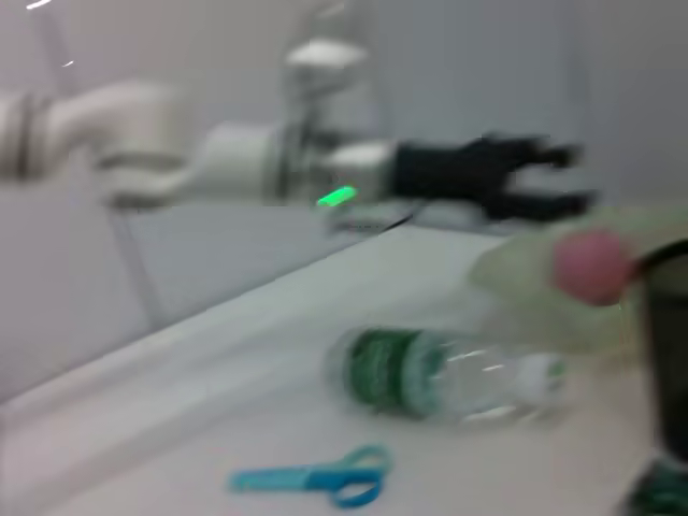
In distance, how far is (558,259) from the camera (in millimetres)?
546

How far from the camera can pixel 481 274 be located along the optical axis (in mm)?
576

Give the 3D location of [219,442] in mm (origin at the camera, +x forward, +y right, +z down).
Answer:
(541, -108, 151)

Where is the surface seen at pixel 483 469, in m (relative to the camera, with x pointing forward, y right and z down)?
(0.406, 0.082, 0.130)

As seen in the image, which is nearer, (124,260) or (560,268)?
(560,268)

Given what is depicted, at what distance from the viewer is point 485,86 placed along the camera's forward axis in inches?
30.06

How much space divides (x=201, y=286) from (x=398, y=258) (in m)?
0.282

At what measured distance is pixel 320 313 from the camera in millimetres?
765

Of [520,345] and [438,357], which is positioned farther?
[520,345]

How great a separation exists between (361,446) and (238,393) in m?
0.189

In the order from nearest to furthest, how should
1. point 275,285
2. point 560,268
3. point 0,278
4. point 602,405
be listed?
point 602,405
point 560,268
point 0,278
point 275,285

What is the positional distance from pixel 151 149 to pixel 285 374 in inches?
10.01

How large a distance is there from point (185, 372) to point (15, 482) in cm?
19.1

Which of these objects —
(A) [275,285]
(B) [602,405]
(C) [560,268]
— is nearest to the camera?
(B) [602,405]

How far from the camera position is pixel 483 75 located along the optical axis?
759 millimetres

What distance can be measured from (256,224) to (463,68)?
0.363m

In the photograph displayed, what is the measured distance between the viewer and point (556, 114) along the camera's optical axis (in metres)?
0.683

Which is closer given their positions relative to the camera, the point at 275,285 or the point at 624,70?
the point at 624,70

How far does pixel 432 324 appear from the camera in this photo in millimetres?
639

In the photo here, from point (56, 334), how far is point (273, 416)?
1.395 ft

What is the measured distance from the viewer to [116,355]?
84.6 cm

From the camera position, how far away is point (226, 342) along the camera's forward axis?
0.767 m

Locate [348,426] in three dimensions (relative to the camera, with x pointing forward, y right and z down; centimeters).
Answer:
(50.2, -0.2, 12.8)
